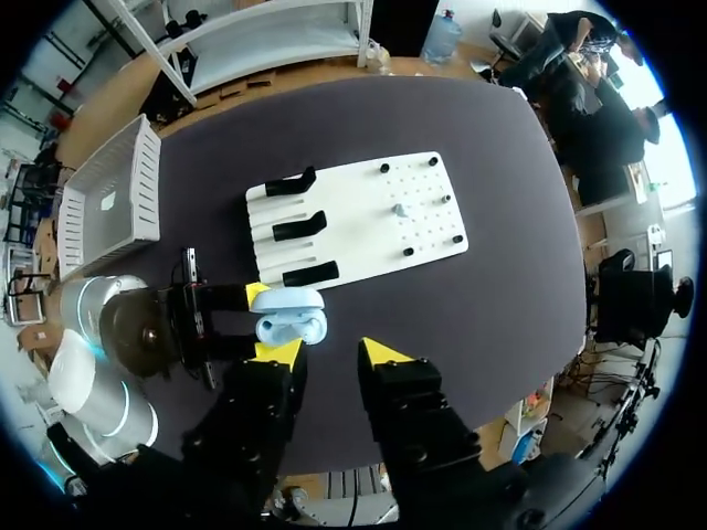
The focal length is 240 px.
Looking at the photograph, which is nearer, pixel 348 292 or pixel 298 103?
pixel 348 292

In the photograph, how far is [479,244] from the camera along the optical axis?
31.4cm

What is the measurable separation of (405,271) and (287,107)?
323mm

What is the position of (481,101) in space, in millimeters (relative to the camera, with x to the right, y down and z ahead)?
(294, -326, 337)

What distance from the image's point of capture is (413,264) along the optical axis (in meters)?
0.304

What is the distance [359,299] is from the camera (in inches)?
12.06

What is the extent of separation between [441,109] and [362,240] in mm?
289

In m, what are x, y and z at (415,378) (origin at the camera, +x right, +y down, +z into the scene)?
(0.028, 0.044, 0.073)

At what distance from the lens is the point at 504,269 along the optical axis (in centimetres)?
31.2

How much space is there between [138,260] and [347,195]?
378mm

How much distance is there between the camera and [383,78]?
13.14 inches

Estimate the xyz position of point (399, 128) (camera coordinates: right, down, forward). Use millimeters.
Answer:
(95, -207, 325)

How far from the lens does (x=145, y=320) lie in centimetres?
12.7

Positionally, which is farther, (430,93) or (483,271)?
(430,93)

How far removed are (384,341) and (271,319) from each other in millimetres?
199

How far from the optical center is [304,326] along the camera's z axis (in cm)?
15.1

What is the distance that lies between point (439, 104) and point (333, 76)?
3.894 ft

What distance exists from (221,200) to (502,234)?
447 mm

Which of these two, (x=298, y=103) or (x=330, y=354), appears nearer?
(x=330, y=354)

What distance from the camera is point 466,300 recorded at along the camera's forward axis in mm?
308

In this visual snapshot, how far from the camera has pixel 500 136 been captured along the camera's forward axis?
33.1 cm
